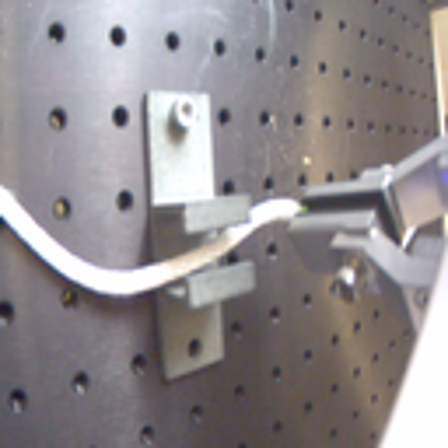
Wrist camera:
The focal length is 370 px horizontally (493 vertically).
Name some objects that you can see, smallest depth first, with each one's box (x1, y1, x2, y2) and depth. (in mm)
metal bracket: [147, 91, 256, 382]; 123 mm
metal pegboard: [0, 0, 434, 448]; 199 mm

